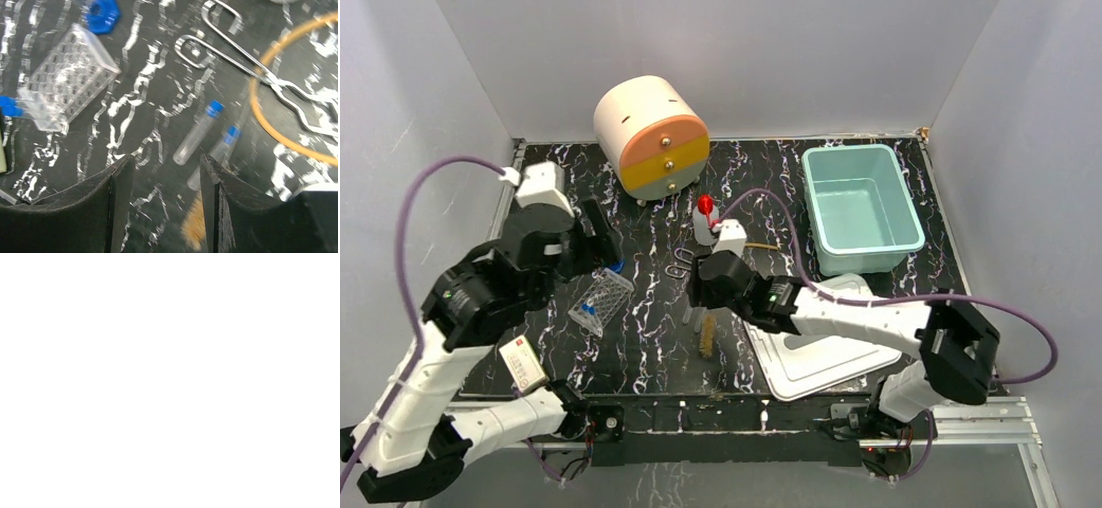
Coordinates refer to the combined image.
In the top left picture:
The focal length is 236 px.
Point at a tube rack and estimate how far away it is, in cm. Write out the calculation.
Location: (68, 76)
Edge pixels: (33, 119), (101, 43)
Size in pixels = √((101 - 33)² + (119 - 43)²) = 102 px
Actual size ≈ 13.7 cm
Depth = focal length × actual size / size in pixels = 236 × 13.7 / 102 = 31.7 cm
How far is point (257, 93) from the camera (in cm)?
25.2
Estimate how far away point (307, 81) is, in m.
0.24
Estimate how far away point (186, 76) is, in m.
0.28
